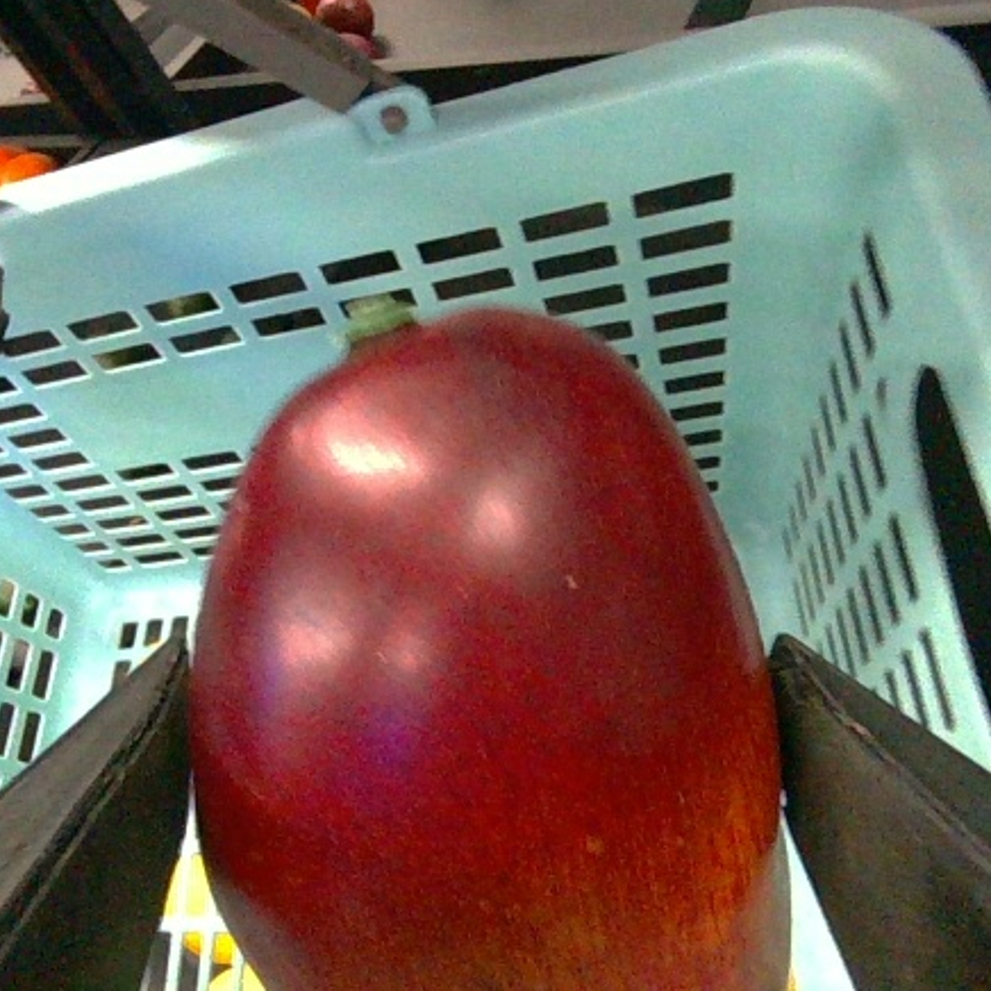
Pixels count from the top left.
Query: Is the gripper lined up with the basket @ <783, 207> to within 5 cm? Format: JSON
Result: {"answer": false}
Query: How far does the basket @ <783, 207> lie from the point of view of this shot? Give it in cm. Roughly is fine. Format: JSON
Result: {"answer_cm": 23}
